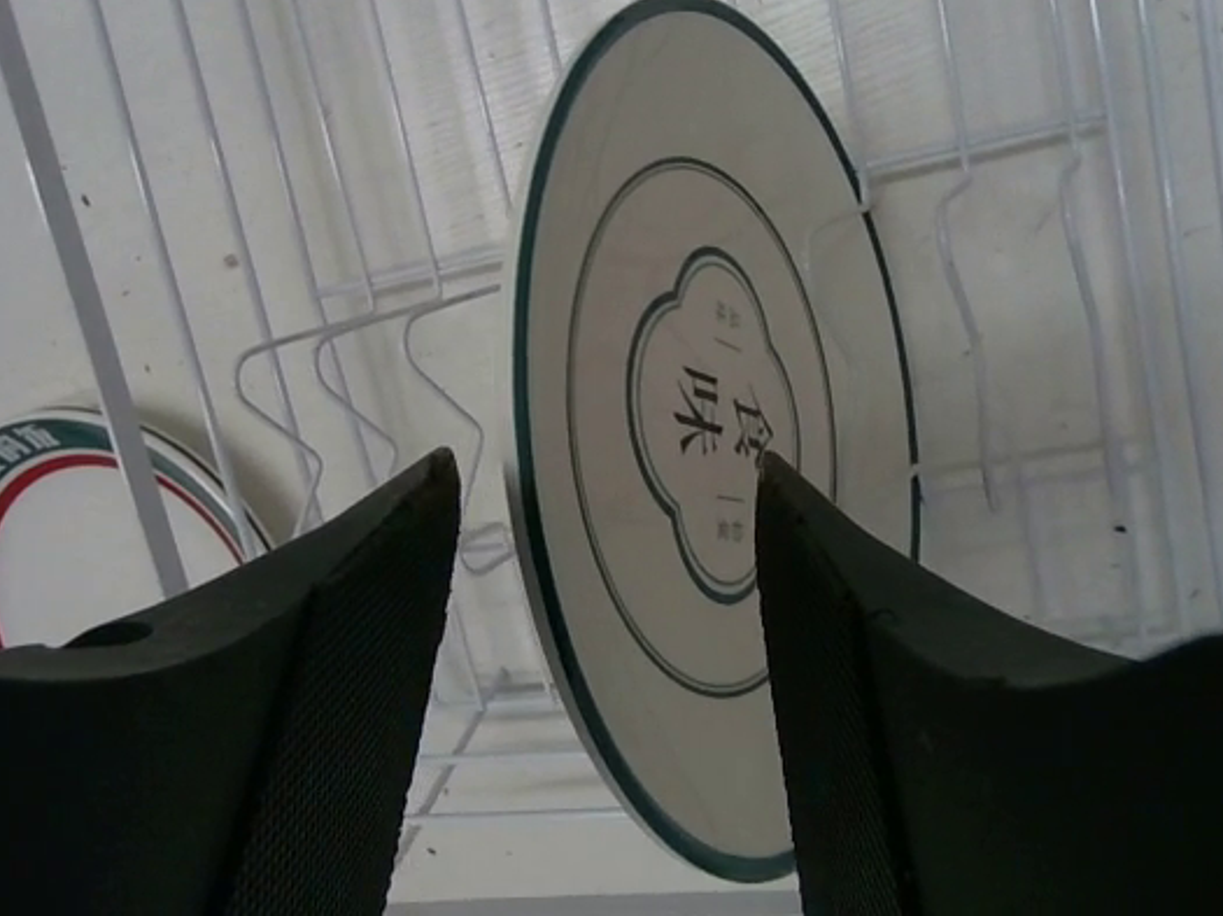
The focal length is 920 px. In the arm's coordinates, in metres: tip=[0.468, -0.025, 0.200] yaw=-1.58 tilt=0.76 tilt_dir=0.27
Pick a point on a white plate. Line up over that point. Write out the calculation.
White plate: at (681, 350)
Spot straight below the gripper: (669, 413)
Gap right in the picture: about 0.000 m
Gap up in the picture: about 0.012 m
Picture right, in the arm's axes = (cos(yaw), sin(yaw)) = (cos(-1.58), sin(-1.58)) = (-0.009, -1.000)
Picture up, in the arm's axes = (-sin(yaw), cos(yaw)) = (1.000, -0.009)
Move = gap right * picture right + gap up * picture up = 0.000 * (-0.009, -1.000) + 0.012 * (1.000, -0.009) = (0.012, 0.000) m
New position = tip + move = (0.468, -0.025) + (0.012, 0.000) = (0.480, -0.025) m
Length of the move = sqrt(0.012^2 + 0.000^2) = 0.012 m
Lined up already (within 0.02 m)? 0.012 < 0.02, so yes
